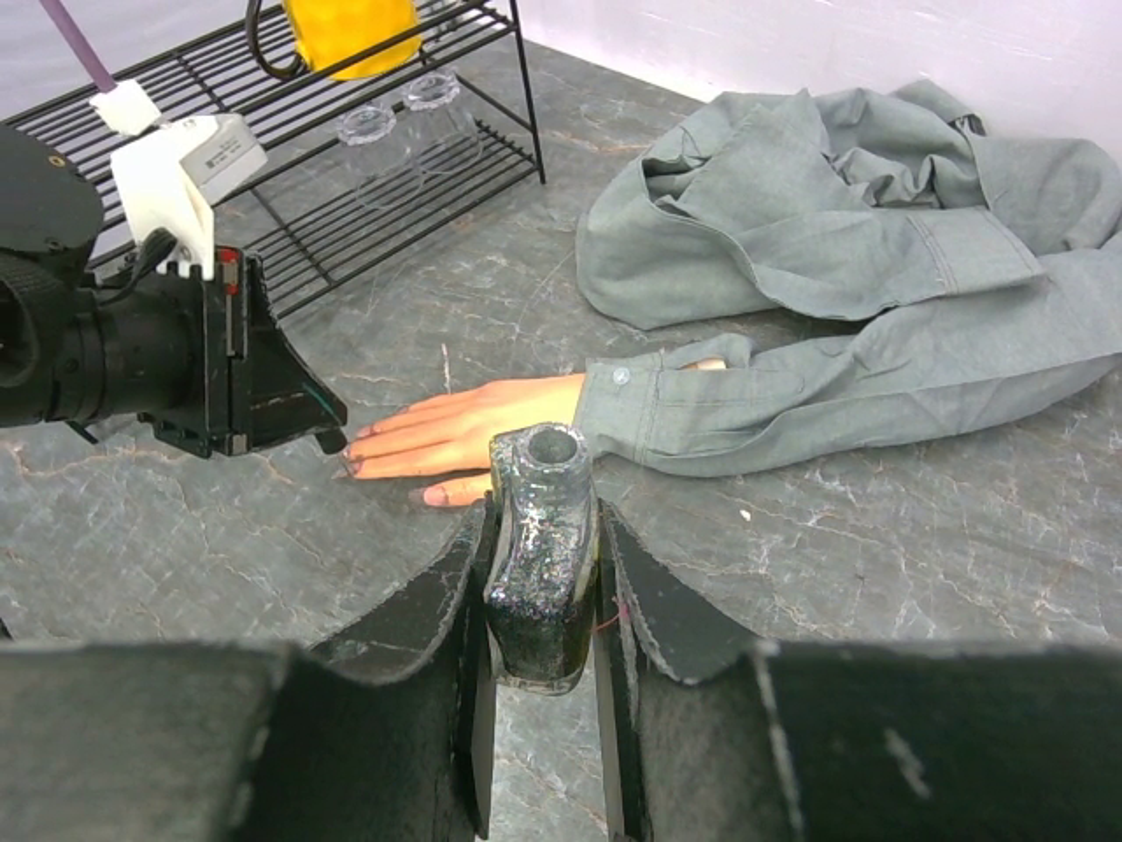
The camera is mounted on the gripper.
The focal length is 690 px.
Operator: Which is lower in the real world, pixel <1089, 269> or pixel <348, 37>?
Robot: pixel <1089, 269>
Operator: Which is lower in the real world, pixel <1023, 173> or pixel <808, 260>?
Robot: pixel <808, 260>
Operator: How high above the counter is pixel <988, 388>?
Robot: 1.8 inches
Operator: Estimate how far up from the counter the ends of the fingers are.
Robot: 10.0 inches
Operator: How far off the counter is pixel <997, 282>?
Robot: 2.8 inches
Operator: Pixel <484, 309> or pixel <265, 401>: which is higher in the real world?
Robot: pixel <265, 401>
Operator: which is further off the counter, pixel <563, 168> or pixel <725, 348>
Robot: pixel <725, 348>
